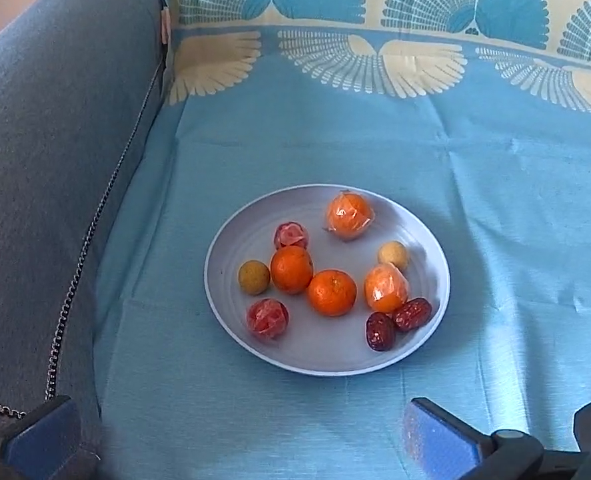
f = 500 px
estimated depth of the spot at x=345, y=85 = 628mm
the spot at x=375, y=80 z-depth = 640mm
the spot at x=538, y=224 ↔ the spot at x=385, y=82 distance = 286mm
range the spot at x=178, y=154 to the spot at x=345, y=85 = 243mm
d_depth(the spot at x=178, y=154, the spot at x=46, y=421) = 423mm
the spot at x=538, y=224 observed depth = 466mm
